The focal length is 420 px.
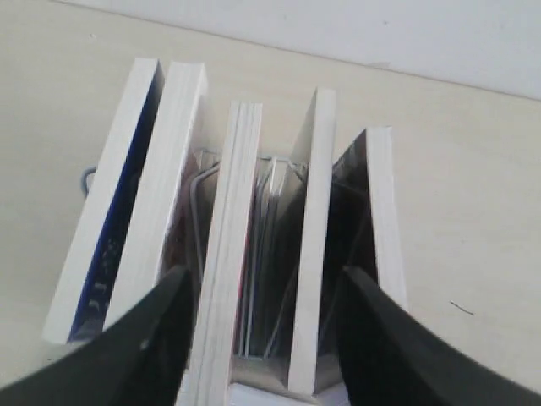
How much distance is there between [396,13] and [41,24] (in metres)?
0.38

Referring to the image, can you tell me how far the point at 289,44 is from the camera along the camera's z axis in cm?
45.5

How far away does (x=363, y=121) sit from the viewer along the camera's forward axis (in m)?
0.44

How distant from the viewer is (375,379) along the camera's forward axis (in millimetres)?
87

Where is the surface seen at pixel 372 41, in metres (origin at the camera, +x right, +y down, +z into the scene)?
(0.103, -0.144, 0.420)

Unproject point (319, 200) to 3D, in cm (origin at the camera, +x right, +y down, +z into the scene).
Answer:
(2.4, 0.7, 19.7)

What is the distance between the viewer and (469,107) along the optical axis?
44.4 centimetres

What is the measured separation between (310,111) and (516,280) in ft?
0.96

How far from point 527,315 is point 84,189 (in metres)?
0.43

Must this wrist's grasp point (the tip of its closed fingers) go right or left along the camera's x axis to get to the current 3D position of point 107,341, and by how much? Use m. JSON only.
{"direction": "left", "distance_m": 0.029}

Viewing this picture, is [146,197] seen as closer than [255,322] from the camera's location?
Yes

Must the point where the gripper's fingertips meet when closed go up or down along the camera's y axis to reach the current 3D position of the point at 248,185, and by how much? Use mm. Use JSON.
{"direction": "up", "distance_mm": 32}

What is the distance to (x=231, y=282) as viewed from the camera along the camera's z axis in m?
0.18

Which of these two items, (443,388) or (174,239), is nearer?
(443,388)

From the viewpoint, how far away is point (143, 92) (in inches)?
8.42

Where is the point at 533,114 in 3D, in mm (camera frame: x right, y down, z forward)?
(278, -74, 441)

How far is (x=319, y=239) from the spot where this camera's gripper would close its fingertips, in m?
0.08

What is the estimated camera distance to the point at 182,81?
21.5 centimetres

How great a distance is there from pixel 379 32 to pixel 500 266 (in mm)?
250

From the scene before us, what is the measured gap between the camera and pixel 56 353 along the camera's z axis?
1.215 feet

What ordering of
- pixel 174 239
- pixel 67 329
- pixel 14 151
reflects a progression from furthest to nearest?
pixel 14 151 → pixel 174 239 → pixel 67 329

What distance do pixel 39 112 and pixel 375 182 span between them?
386 mm

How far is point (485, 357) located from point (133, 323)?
1.253 feet

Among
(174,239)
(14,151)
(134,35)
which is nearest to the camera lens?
(174,239)

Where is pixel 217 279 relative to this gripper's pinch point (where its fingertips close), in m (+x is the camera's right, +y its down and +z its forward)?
(-0.022, 0.010, 0.063)

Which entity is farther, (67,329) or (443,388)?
(67,329)

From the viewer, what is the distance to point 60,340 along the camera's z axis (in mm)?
178
